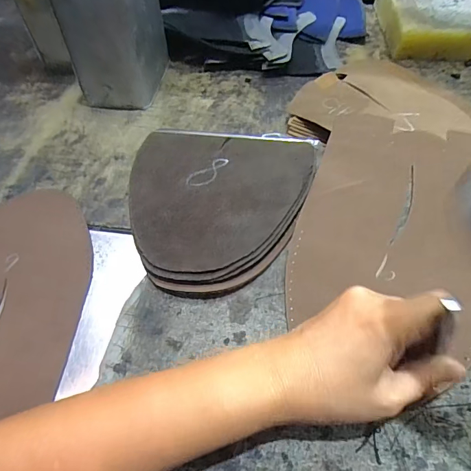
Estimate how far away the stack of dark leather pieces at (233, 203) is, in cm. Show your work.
Edges: (129, 176), (314, 176)
True size: about 16.4 cm
Size in the image = 314 - 129 = 185 px
Focal length: about 390 px
Depth = focal length * true size / size in the image = 390 * 16.4 / 185 = 34.6 cm
